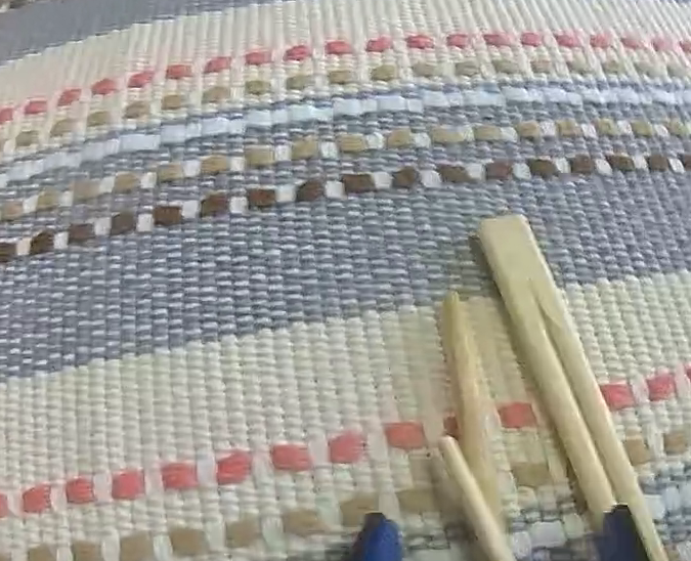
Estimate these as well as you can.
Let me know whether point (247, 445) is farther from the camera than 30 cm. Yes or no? No.
